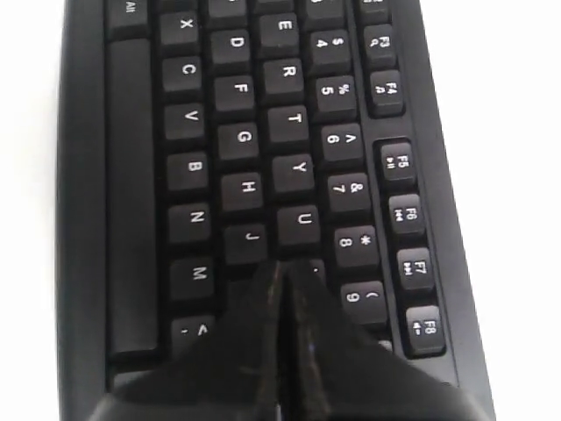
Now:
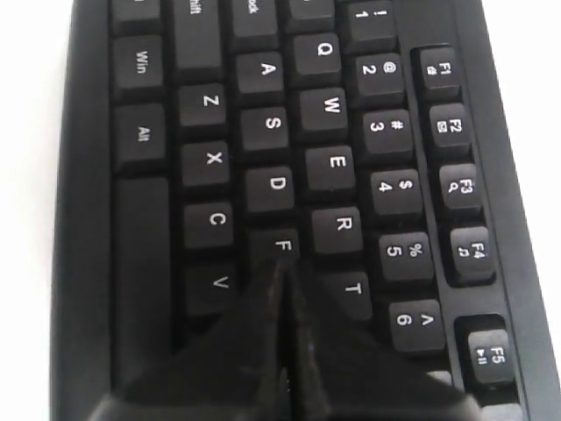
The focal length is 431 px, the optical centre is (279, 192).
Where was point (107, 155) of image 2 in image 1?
[100, 26]
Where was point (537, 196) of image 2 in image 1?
[444, 61]
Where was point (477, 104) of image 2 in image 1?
out of view
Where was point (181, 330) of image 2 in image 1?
[160, 151]
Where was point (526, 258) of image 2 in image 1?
[428, 95]
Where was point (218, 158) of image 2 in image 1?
[188, 25]
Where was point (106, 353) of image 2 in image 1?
[101, 170]
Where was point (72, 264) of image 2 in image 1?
[73, 108]
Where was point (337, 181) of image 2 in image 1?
[282, 40]
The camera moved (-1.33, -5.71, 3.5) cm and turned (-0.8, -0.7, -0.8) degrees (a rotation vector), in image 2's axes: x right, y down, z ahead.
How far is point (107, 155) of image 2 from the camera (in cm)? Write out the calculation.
Same point in image 1: (100, 26)
Lens distortion: small
Corrected for the turn = (100, 26) rotated by (0.8, 0.7, 0.8) degrees = (108, 17)
Disparity in y = 17 - 155 = -138 px
Pixels from centre = 17 - 192 = -175 px
Depth = (focal length · move down - pixels from centre · move ahead) / disparity = (431 · (-5.71) - (-175) · 3.5) / (-138) = (-2461.01 - (-612.5)) / (-138) = -1848.51 / (-138) = 13.4 cm
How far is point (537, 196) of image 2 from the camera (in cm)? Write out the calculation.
Same point in image 1: (444, 61)
Lens distortion: small
Corrected for the turn = (444, 61) rotated by (0.8, 0.7, 0.8) degrees = (453, 56)
Disparity in y = 56 - 196 = -140 px
Pixels from centre = 56 - 192 = -136 px
Depth = (focal length · move down - pixels from centre · move ahead) / disparity = (431 · (-5.71) - (-136) · 3.5) / (-140) = (-2461.01 - (-476)) / (-140) = -1985.01 / (-140) = 14.2 cm
